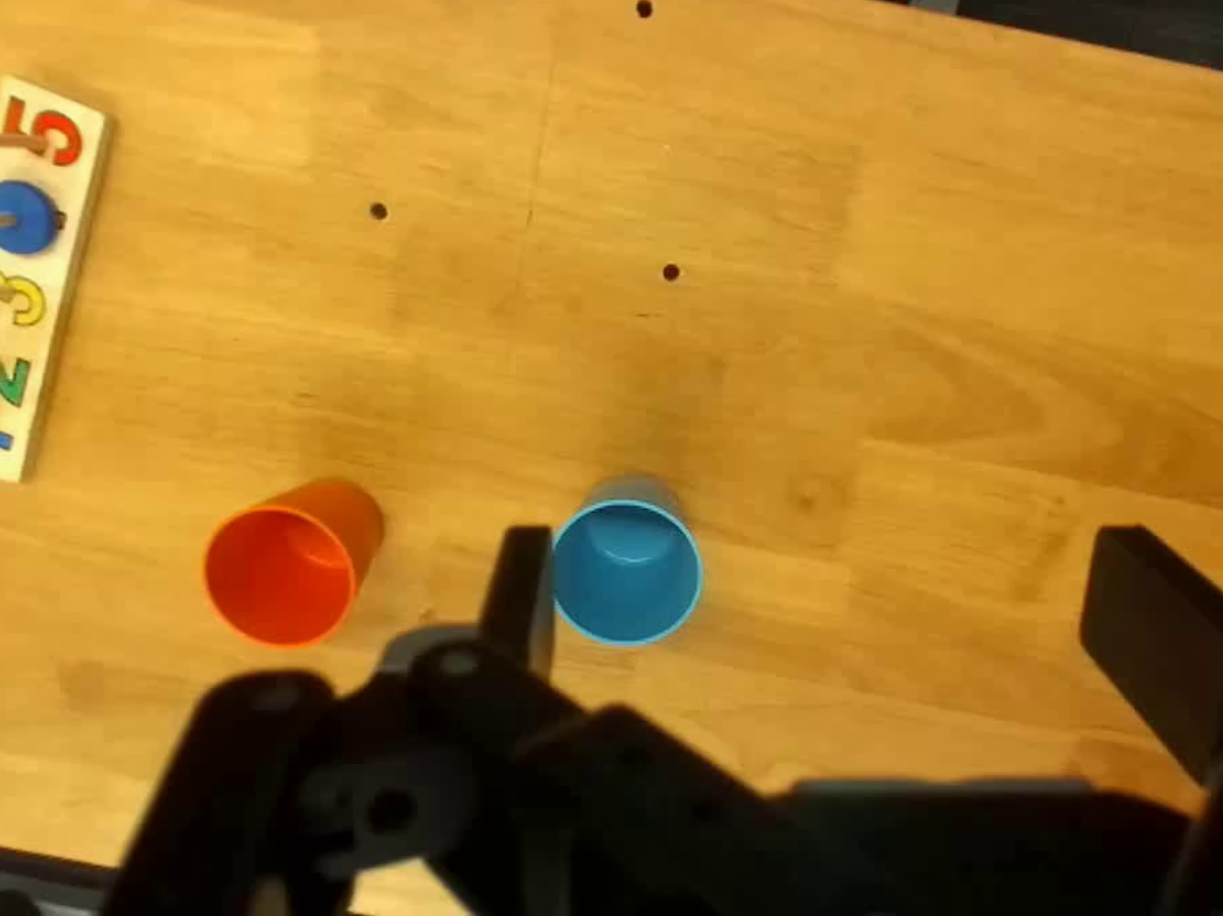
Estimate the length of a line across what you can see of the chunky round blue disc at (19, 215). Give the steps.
Physical span ≈ 3.8 cm
Edge pixels: (19, 181), (19, 253)
Apparent span = 253 − 181 = 72 px
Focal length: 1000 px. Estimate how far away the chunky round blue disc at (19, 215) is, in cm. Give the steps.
Distance = focal length × physical span ÷ apparent span = 1000 × 3.8 ÷ 72 = 52.8 cm
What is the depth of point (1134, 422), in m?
0.542
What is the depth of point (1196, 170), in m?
0.508
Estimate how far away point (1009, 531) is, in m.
0.561
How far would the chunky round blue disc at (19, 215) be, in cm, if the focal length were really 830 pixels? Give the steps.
Distance = focal length × physical span ÷ apparent span = 830 × 3.8 ÷ 72 = 43.8 cm
